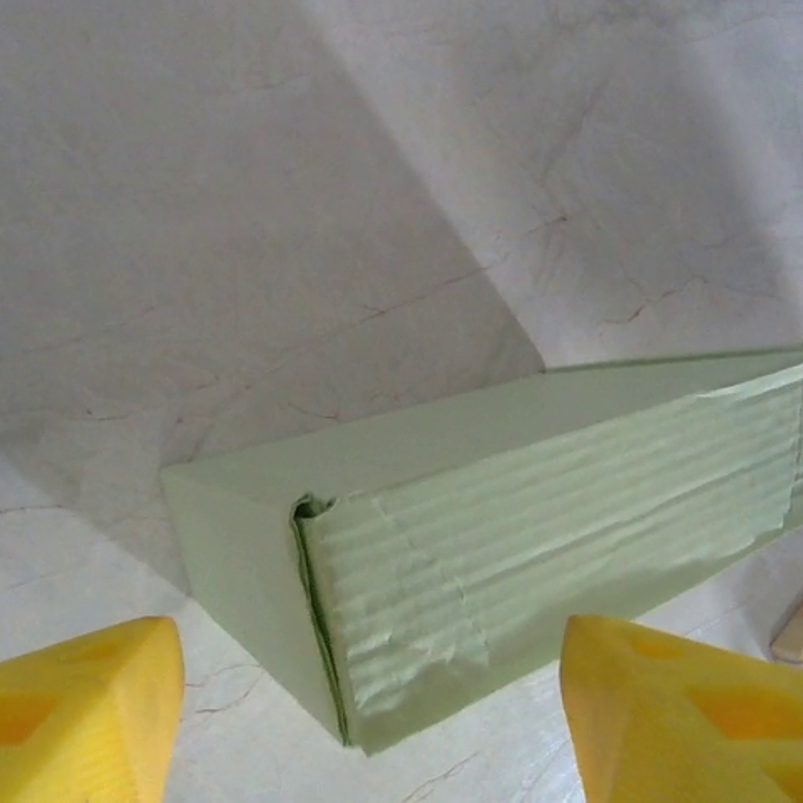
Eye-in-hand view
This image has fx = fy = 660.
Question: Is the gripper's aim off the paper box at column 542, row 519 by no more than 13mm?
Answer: No.

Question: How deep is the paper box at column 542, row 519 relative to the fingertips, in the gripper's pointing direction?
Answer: Roughly 30mm.

